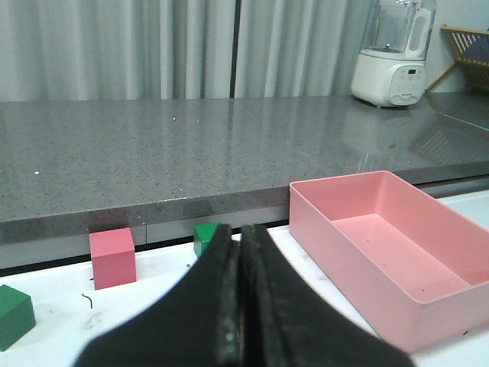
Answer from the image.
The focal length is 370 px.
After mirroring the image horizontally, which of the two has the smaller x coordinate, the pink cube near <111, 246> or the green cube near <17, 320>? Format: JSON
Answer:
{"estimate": "the pink cube"}
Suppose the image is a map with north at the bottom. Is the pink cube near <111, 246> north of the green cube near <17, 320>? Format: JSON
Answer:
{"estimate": "no"}
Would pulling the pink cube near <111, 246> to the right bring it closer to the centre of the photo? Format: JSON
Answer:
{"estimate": "yes"}
